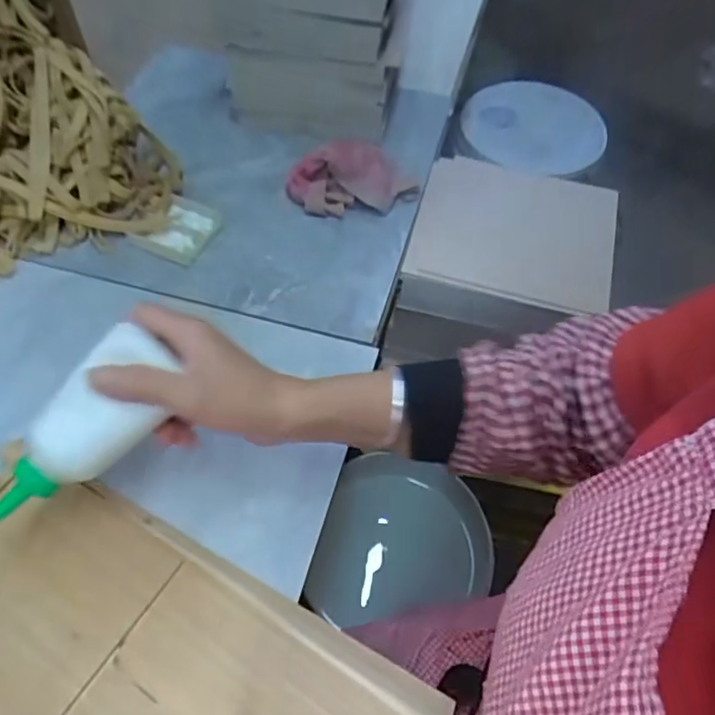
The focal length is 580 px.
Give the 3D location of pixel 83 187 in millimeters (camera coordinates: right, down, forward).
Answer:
(-273, -169, 580)

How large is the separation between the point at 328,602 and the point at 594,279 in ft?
2.54

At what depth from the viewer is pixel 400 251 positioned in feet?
1.98

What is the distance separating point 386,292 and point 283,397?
227 mm

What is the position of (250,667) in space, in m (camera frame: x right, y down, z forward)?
(-0.068, 0.196, 0.367)

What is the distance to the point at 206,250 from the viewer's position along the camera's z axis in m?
0.58

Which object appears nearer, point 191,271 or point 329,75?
point 191,271

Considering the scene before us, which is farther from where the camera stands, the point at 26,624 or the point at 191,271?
the point at 191,271

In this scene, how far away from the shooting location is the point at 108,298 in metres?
0.55

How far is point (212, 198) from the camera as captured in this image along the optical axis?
2.036 ft

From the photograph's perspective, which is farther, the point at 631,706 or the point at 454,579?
the point at 454,579

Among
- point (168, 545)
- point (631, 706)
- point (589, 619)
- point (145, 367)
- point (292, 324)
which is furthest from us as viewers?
point (292, 324)

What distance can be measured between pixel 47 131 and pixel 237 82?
0.21m

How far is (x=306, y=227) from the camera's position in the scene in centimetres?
61.3

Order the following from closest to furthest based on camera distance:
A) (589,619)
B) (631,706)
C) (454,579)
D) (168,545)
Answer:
(631,706) < (589,619) < (168,545) < (454,579)

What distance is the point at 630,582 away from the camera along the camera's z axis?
8.08 inches

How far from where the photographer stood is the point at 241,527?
17.01 inches

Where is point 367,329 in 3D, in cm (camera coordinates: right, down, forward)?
(0.9, -2.6, 53.6)

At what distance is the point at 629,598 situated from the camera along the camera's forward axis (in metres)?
0.20

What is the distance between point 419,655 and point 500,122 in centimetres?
109.4

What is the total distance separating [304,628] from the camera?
385 millimetres

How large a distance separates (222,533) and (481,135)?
3.437 feet

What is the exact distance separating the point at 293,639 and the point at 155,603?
0.10 m
